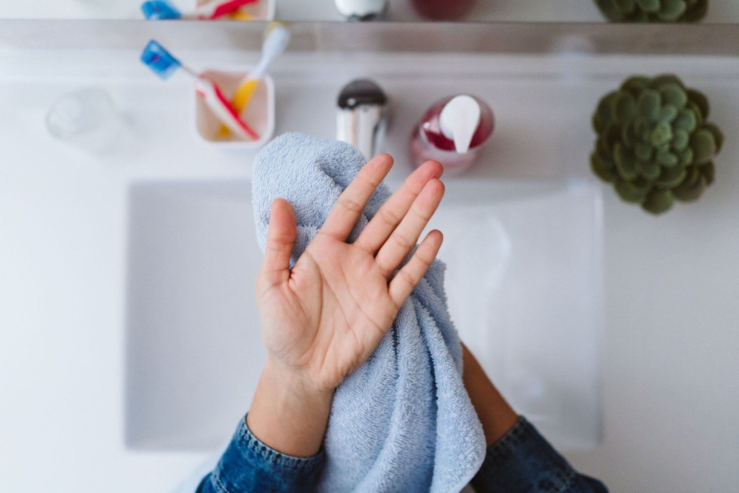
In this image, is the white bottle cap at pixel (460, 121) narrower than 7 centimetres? yes
